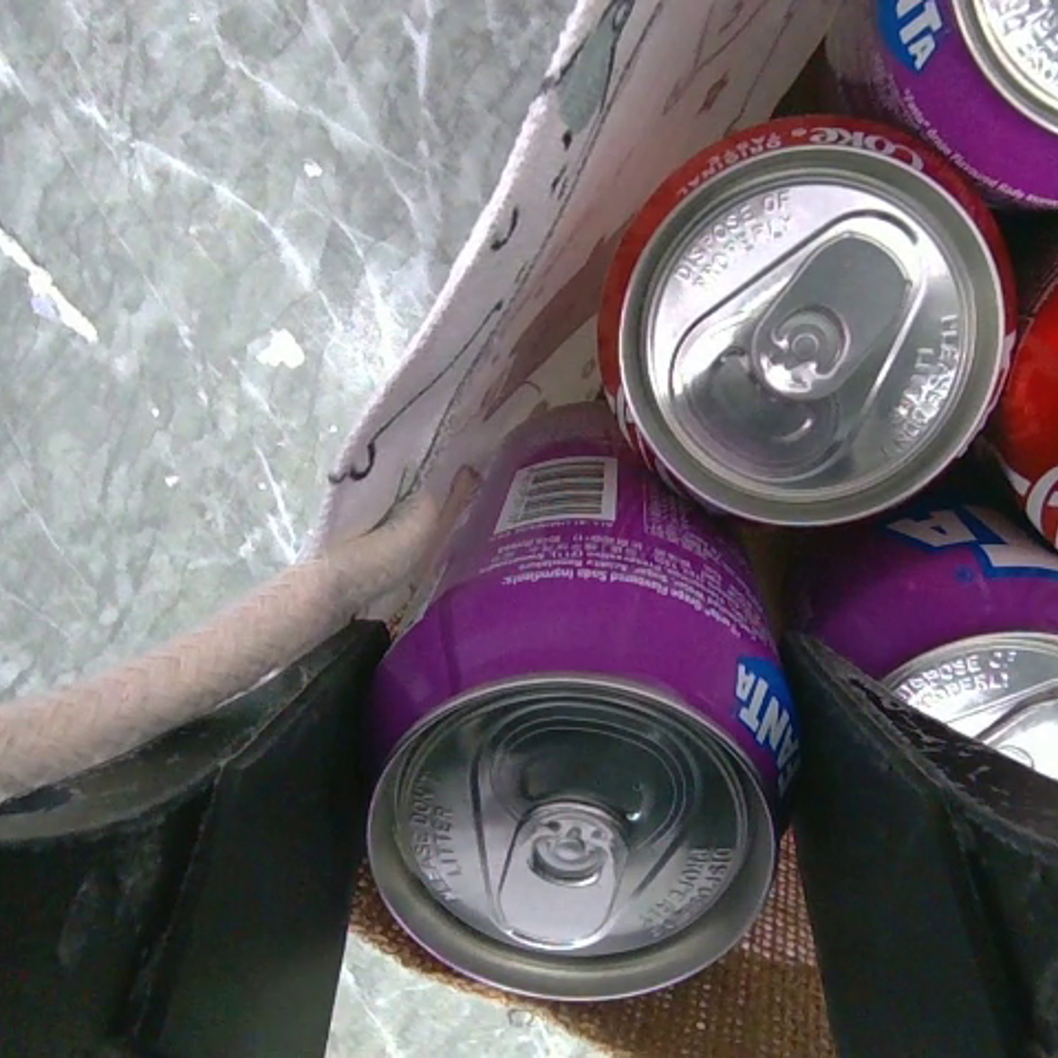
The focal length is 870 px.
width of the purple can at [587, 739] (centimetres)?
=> 5.6cm.
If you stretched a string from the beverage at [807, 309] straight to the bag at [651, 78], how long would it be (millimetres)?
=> 39mm.
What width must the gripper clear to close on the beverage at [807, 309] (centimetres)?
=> 5.8cm.
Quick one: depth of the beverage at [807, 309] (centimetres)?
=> 12.2cm.
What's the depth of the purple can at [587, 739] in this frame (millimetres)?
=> 108mm.
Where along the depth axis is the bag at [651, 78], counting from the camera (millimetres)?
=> 119mm.
